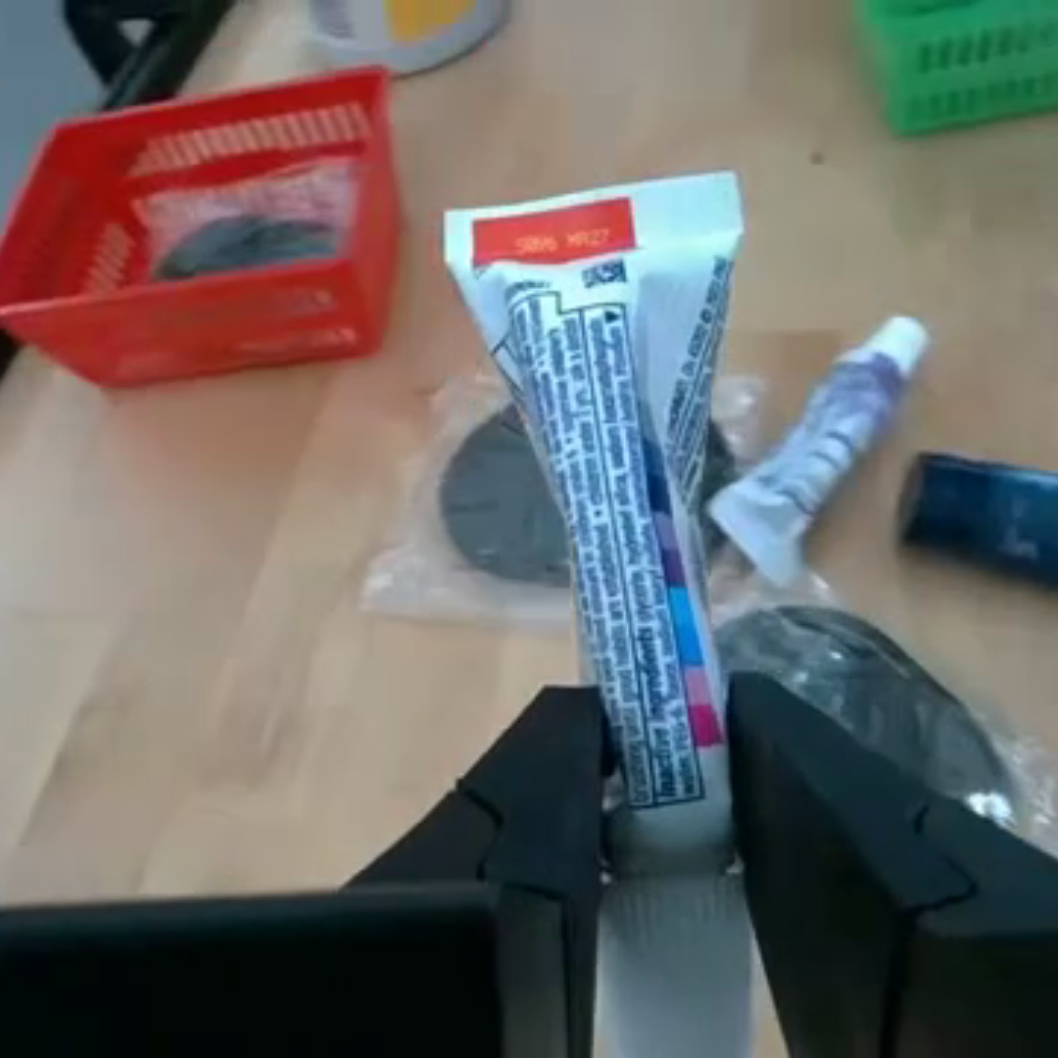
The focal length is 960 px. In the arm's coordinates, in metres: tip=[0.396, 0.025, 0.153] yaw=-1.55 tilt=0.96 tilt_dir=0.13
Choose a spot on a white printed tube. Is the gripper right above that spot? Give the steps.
White printed tube: at (615, 474)
Where the gripper would land: (665, 704)
Error right in the image ≈ -0.002 m
Error up in the image ≈ 0.013 m
Image right, in the arm's axes = (cos(yaw), sin(yaw)) = (cos(-1.55), sin(-1.55)) = (0.021, -1.000)
Image up, in the arm's axes = (-sin(yaw), cos(yaw)) = (1.000, 0.021)
Move = error right · image right + error up · image up = -0.002 · (0.021, -1.000) + 0.013 · (1.000, 0.021) = (0.013, 0.002) m
Goal = tip + move = (0.396, 0.025) + (0.013, 0.002) = (0.409, 0.027) m
Length of the move = √(0.013² + 0.002²) = 0.013 m
Lined up (within 0.02 m)? 0.013 < 0.02, so yes
